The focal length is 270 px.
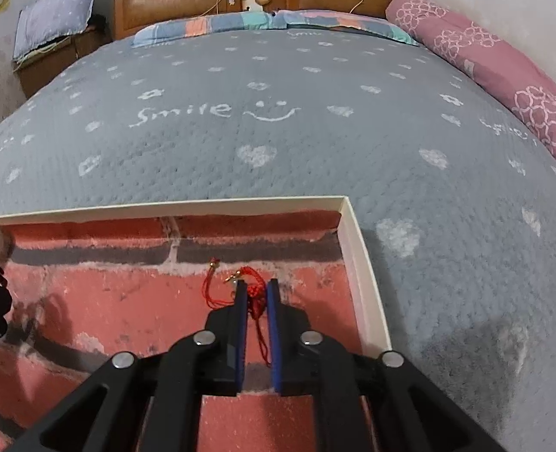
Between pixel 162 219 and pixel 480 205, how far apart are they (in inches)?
11.51

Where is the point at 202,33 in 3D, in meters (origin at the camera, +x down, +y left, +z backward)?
(-0.781, 0.292, -0.838)

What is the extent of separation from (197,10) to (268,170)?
1.404 meters

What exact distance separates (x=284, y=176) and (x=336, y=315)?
0.436ft

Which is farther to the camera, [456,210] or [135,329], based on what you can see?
[456,210]

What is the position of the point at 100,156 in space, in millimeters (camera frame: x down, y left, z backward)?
(-84, 216, -265)

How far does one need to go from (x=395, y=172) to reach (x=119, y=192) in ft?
0.887

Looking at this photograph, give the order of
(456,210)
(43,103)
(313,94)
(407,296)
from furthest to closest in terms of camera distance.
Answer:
(43,103) → (313,94) → (456,210) → (407,296)

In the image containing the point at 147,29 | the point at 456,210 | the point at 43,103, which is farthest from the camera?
the point at 147,29

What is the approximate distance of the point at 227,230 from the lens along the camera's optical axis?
0.178 metres

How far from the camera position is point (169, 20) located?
40.66 inches

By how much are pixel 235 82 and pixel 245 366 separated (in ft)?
1.419

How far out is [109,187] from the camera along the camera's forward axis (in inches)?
8.81

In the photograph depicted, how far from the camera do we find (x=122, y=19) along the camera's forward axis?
0.991m

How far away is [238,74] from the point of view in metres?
0.444

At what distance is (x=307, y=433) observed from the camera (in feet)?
0.344

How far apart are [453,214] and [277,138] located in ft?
0.653

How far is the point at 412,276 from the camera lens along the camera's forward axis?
170 millimetres

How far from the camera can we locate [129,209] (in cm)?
16.2

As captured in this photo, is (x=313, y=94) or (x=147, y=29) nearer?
(x=313, y=94)

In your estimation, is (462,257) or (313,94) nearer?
(462,257)

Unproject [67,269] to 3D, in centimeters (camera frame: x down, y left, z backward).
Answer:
(3.6, 16.4, -15.8)

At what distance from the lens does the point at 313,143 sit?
27.4cm
